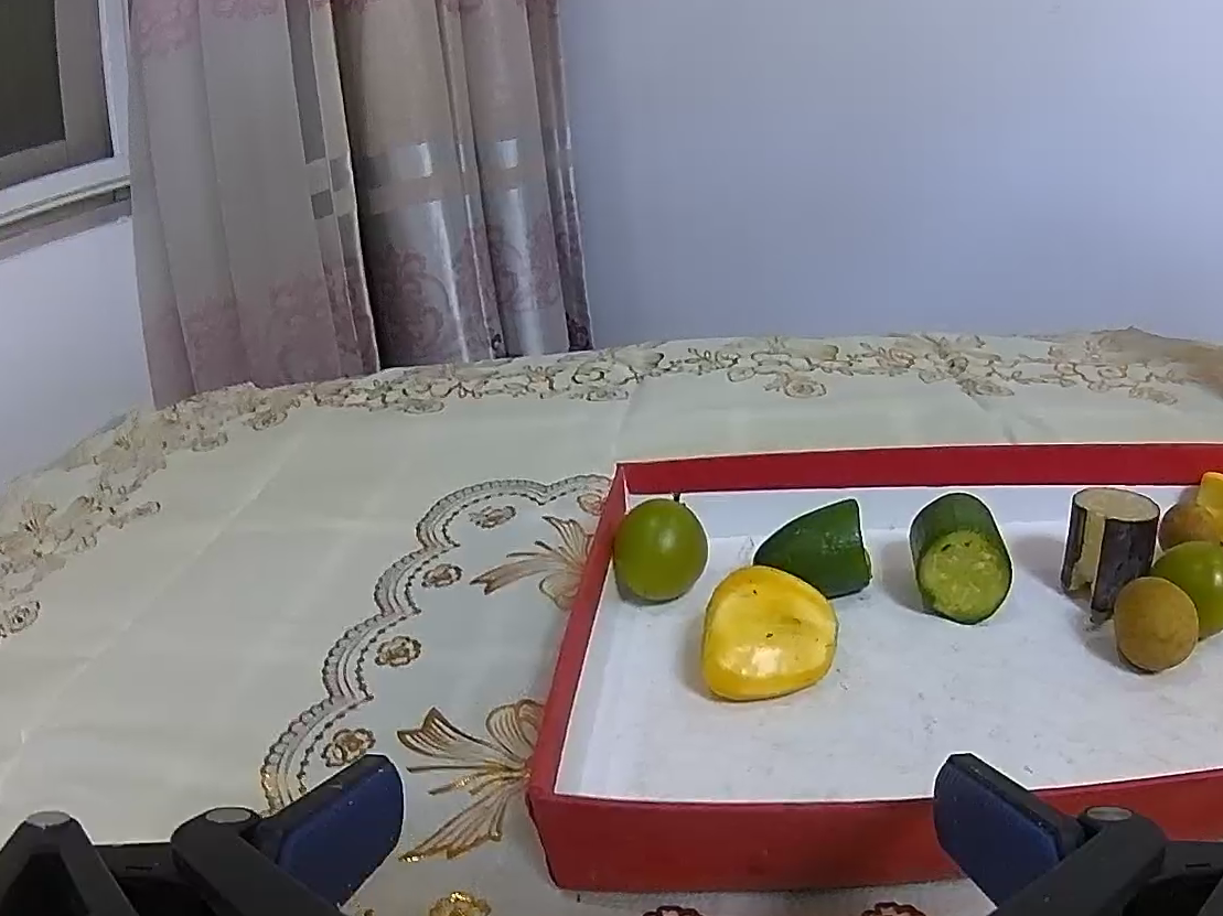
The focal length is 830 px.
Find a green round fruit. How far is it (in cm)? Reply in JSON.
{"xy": [662, 540], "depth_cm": 28.7}
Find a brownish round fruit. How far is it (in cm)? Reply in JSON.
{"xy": [1151, 614], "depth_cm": 22.9}
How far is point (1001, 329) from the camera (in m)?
1.092
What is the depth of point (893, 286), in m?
1.125
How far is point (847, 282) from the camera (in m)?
1.149
